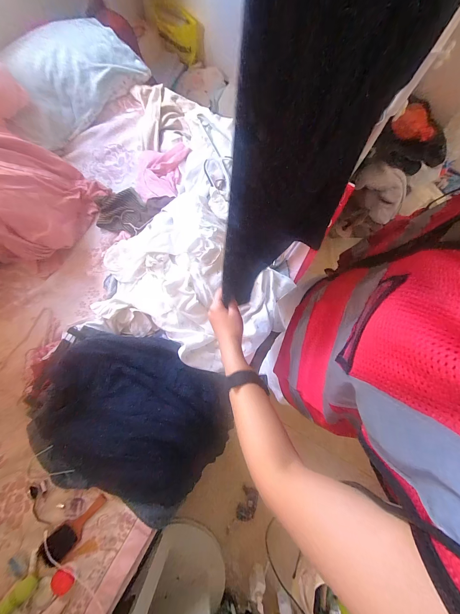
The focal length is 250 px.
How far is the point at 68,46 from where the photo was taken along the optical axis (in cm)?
93.5

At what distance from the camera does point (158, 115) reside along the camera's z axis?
1.02m

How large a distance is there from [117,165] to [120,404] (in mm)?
920

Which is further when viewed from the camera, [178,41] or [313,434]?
[178,41]

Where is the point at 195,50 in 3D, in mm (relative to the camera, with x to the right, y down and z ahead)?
(-200, -1467, 1460)

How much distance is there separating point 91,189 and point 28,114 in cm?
33.8

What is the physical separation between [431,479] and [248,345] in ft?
2.47

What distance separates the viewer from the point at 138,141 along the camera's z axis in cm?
104.7

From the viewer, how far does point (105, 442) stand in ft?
2.61

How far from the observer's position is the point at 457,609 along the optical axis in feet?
0.35

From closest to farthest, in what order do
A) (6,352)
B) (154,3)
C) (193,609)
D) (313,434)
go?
(313,434) → (6,352) → (193,609) → (154,3)

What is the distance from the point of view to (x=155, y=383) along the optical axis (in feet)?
2.69

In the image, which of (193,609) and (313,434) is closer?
(313,434)

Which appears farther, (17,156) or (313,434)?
(17,156)

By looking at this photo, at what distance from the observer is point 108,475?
797 millimetres

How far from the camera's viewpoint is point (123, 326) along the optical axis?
888 millimetres

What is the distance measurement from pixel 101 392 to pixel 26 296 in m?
0.47

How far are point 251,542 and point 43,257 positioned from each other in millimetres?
1536

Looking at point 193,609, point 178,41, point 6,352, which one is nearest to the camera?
point 6,352

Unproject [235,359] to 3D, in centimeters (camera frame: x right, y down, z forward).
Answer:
(0.9, 8.9, 43.2)

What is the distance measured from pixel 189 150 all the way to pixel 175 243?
43.2 cm

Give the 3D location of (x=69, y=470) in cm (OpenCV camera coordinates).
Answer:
(-51.4, 52.3, 81.7)

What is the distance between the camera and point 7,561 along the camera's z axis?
775mm
